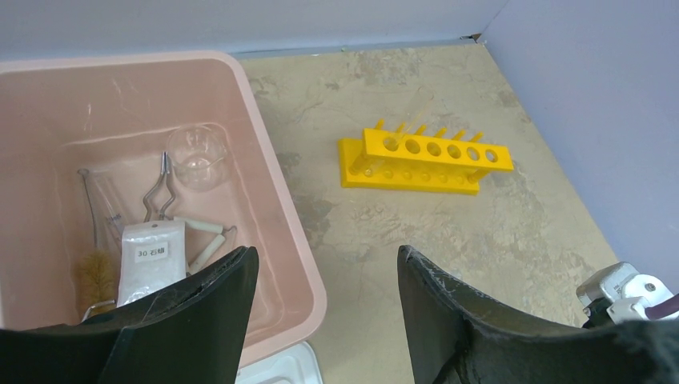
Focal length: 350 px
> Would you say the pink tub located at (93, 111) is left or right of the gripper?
left
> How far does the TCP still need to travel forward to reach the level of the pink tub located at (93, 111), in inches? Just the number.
8.3
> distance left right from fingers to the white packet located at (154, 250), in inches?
left 7.1
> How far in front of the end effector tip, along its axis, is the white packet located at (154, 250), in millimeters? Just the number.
107
